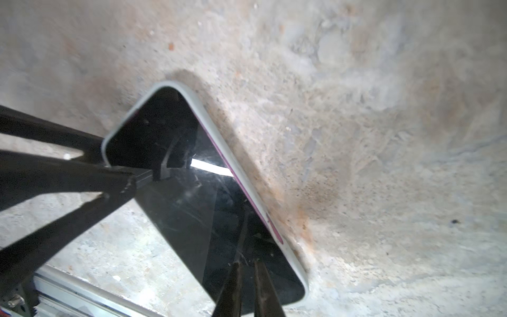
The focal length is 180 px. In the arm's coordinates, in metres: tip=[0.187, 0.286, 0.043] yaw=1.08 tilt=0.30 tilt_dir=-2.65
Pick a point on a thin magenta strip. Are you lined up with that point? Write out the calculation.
Thin magenta strip: at (243, 189)
Where the gripper would land: (250, 246)
Gap right in the image ≈ -0.004 m
Gap up in the image ≈ 0.037 m
Image right, in the arm's axes = (cos(yaw), sin(yaw)) = (cos(1.08), sin(1.08)) = (0.471, 0.882)
Image up, in the arm's axes = (-sin(yaw), cos(yaw)) = (-0.882, 0.471)
Move = gap right · image right + gap up · image up = -0.004 · (0.471, 0.882) + 0.037 · (-0.882, 0.471) = (-0.035, 0.014) m
Goal = tip + move = (0.187, 0.286) + (-0.035, 0.014) = (0.152, 0.300) m
Length of the move = √((-0.035)² + 0.014²) = 0.038 m
Lined up (within 0.02 m)? 0.038 ≥ 0.02, so no
